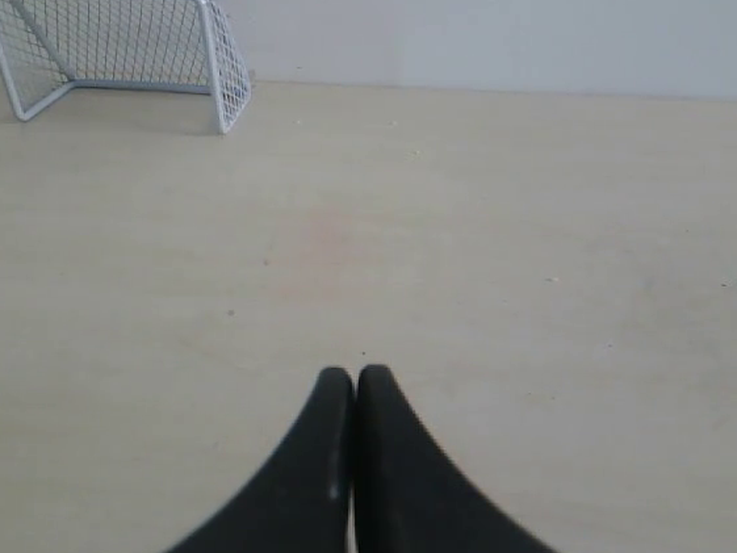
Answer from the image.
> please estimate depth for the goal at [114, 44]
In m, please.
0.66
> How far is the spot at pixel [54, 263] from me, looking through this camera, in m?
0.44
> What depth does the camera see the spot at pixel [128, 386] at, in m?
0.35
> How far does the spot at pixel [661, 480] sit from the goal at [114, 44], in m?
0.62
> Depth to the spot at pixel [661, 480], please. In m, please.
0.31
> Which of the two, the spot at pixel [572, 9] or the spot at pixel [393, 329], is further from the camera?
spot at pixel [572, 9]
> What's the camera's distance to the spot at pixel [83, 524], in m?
0.29
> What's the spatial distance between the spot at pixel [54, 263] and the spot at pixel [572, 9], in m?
0.50
